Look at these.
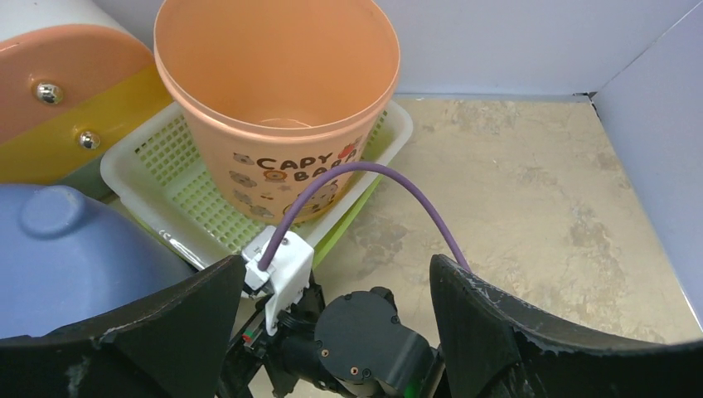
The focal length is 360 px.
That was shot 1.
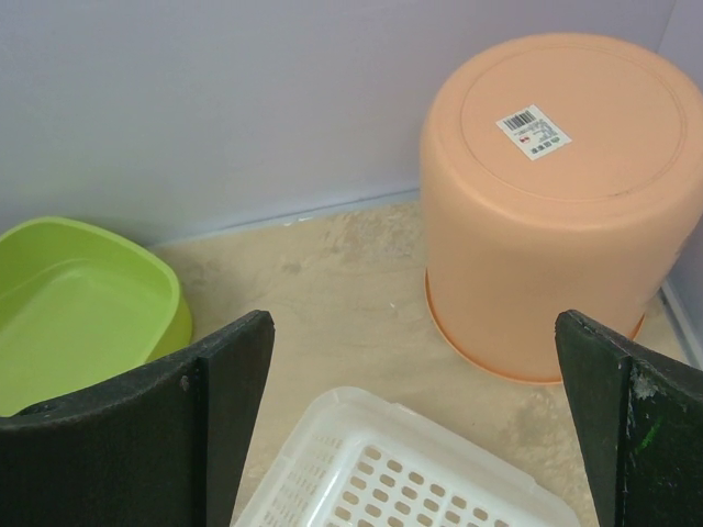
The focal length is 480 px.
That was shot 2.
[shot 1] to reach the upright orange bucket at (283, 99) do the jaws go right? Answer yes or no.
No.
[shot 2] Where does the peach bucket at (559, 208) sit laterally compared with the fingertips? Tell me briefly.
Should be 87 mm to the right.
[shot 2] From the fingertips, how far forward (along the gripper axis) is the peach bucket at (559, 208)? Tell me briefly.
Roughly 128 mm ahead of the tips.
